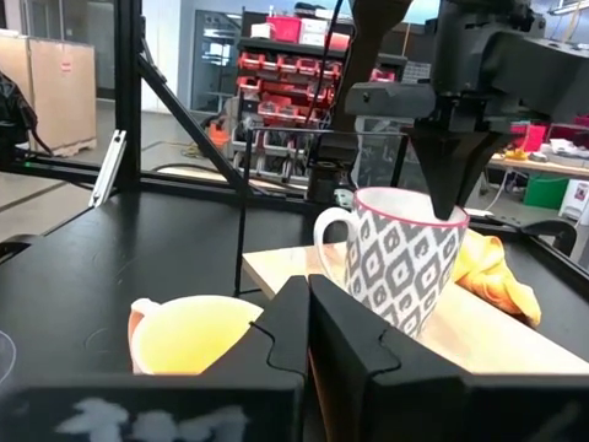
1. Report the depth value at the point at (x=481, y=280).
Depth: 50.0 cm.
2. quick check: the point at (x=287, y=107) or the point at (x=201, y=408) closer to cam?
Pretty sure it's the point at (x=201, y=408).
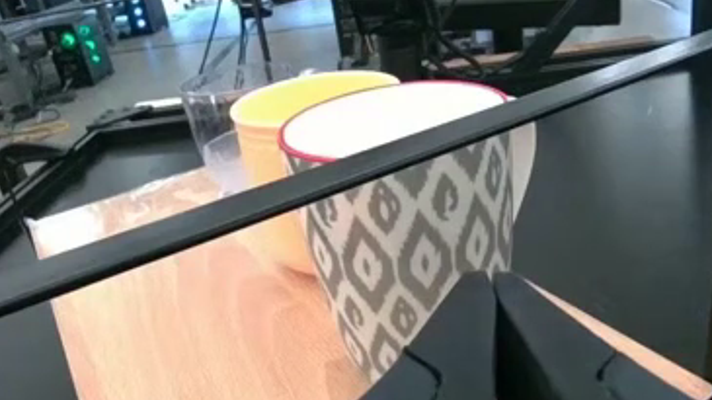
3. Report the depth value at the point at (x=568, y=90).
Depth: 13.7 cm.
4. quick check: the point at (x=209, y=371) or the point at (x=697, y=43) closer to cam?
Pretty sure it's the point at (x=697, y=43).
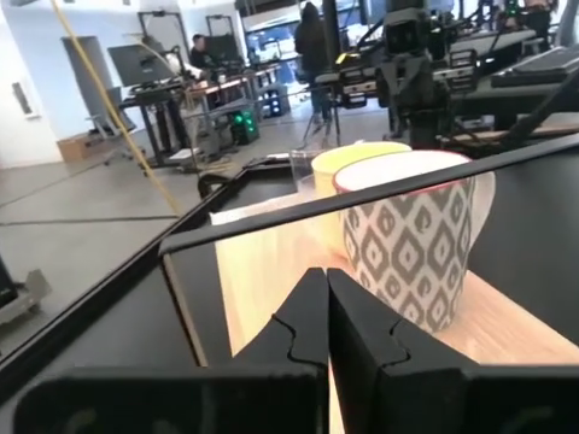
5. Report the depth value at the point at (x=275, y=103).
Depth: 553.5 cm.
6. quick check: the point at (x=182, y=279) or the point at (x=139, y=181) closer to cam?
Pretty sure it's the point at (x=182, y=279).
